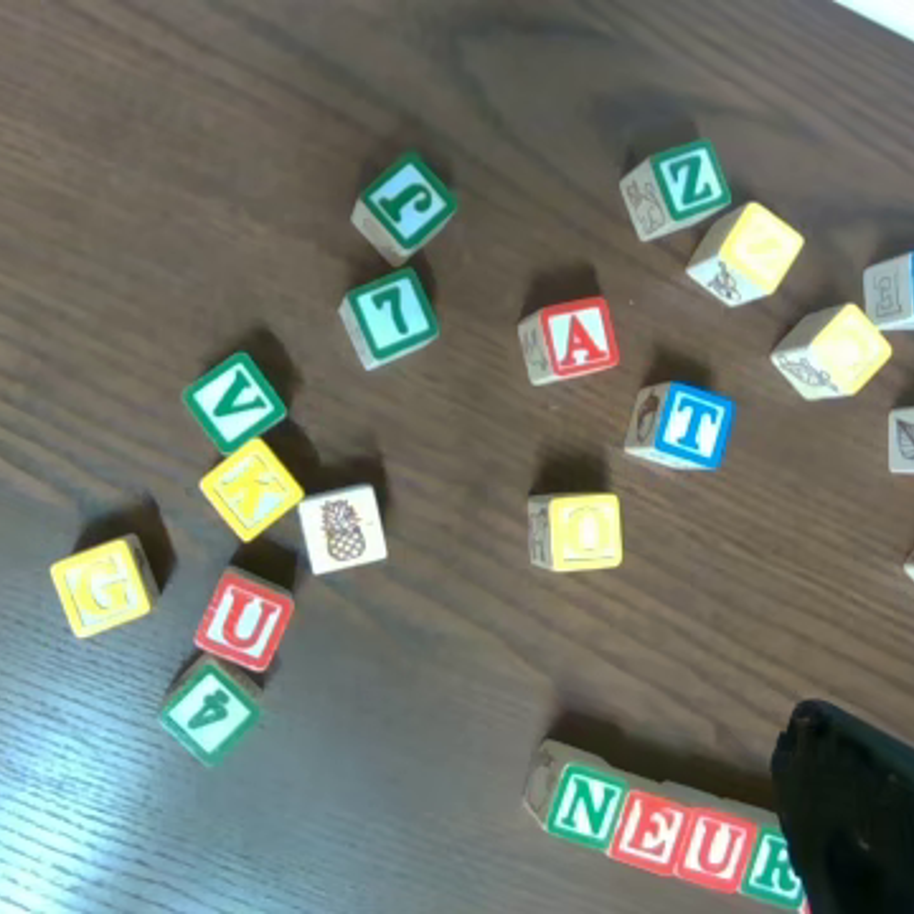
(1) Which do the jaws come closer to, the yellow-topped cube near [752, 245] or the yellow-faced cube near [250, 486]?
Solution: the yellow-faced cube
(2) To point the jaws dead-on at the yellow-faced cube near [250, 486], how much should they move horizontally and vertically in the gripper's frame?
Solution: left: 0.047 m, down: 0.078 m
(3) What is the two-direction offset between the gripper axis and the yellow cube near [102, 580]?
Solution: left: 0.102 m, down: 0.107 m
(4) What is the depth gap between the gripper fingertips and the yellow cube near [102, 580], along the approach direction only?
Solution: 0.189 m
